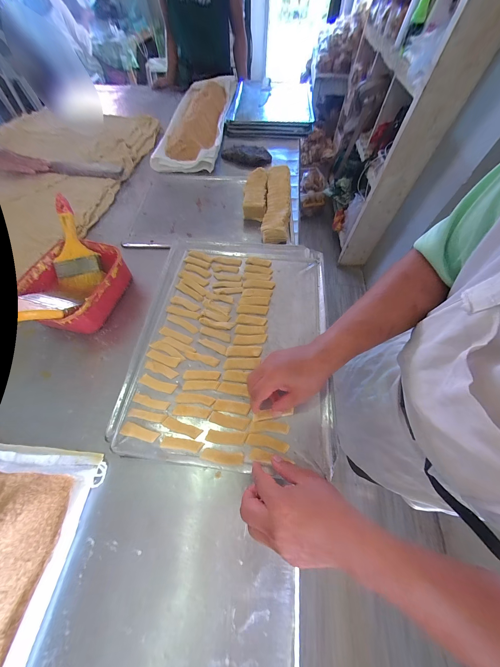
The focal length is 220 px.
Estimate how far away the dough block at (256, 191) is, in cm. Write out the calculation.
Edge pixels: (257, 168), (254, 221)
True size across the view ≈ 15.5 cm
Size in pixels = √((257 − 254)² + (221 − 168)²) = 53 px
Distance = focal length × true size / size in pixels = 220 × 15.5 / 53 = 64.3 cm
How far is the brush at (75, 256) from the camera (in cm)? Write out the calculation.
Edge pixels: (59, 194), (85, 299)
True size across the view ≈ 23.1 cm
Size in pixels = √((85 − 59)² + (299 − 194)²) = 108 px
Distance = focal length × true size / size in pixels = 220 × 23.1 / 108 = 47.1 cm
